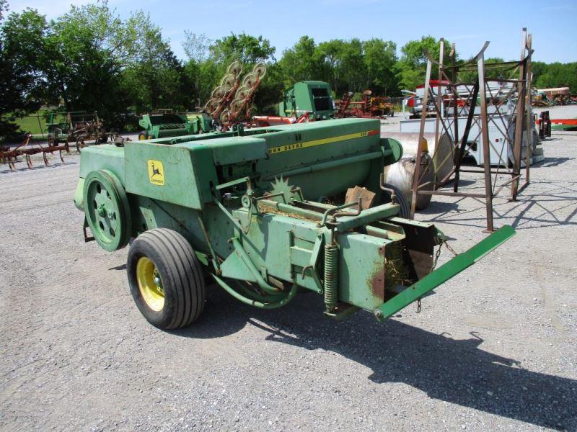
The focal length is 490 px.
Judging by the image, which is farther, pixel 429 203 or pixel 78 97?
pixel 78 97

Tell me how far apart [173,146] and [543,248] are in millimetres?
4801

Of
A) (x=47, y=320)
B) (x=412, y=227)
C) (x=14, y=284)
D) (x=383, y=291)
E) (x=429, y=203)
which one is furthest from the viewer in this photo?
(x=429, y=203)

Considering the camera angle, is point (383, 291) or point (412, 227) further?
point (412, 227)

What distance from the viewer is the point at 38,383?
3.67m

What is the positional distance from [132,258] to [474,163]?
34.5ft

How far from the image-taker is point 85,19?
30.3 m

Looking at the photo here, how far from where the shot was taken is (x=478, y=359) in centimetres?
369

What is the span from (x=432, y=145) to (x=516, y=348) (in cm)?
632

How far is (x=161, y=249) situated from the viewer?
4133 mm

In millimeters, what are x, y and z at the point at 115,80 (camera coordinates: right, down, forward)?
(-10549, -8303, 29688)

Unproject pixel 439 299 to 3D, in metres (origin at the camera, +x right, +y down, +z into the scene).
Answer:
(1.47, 0.82, 4.74)

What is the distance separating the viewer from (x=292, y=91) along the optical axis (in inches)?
627

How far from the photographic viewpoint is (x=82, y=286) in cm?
548

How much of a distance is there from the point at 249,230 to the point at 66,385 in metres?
1.79

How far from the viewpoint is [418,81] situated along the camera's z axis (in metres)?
55.3

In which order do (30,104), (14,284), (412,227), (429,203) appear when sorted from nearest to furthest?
(412,227)
(14,284)
(429,203)
(30,104)

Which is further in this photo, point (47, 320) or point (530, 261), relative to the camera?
point (530, 261)

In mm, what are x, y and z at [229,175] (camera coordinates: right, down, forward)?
(-500, -347, 4137)

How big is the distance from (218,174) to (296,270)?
1.15m

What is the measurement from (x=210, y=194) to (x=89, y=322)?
73.0 inches

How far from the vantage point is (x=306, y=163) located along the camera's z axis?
5.08 m

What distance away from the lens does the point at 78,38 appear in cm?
2844
